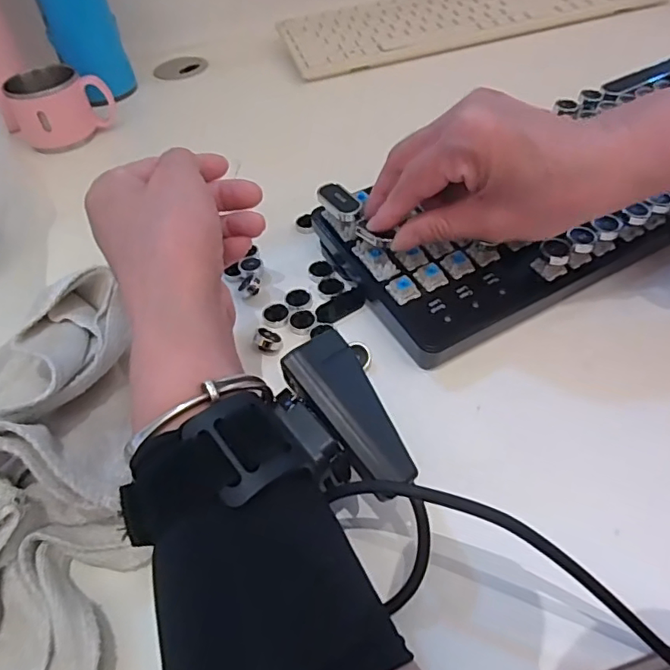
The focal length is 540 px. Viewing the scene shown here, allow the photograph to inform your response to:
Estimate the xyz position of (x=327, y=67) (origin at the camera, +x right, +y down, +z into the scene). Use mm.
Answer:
(-9, -279, 546)

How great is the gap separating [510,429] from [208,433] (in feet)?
0.510

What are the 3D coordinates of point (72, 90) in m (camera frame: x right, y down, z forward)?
(-0.239, -0.223, 0.471)

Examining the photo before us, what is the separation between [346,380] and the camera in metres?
0.223

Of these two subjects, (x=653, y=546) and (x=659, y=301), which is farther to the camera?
(x=659, y=301)

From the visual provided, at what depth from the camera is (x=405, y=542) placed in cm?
23.9

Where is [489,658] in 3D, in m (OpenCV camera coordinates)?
(0.058, 0.120, 0.211)

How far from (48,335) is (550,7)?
0.618 m

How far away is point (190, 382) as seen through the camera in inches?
7.52

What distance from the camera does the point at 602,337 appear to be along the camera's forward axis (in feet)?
1.007

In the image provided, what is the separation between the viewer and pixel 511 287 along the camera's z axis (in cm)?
30.6

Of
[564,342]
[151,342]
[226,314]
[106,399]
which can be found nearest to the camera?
[151,342]

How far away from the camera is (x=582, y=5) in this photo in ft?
1.928

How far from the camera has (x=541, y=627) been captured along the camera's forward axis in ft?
0.712

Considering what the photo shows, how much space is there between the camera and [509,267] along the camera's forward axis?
0.314 metres

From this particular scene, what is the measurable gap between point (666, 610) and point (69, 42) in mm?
643

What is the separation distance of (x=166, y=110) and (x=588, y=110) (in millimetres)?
414

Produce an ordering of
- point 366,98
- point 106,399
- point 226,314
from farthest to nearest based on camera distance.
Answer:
point 366,98
point 106,399
point 226,314

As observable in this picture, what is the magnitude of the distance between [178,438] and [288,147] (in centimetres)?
46.4

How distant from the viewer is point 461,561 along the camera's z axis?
23.2 centimetres

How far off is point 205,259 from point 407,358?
134 millimetres

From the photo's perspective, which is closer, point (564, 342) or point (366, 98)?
point (564, 342)

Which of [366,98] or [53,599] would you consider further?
[366,98]
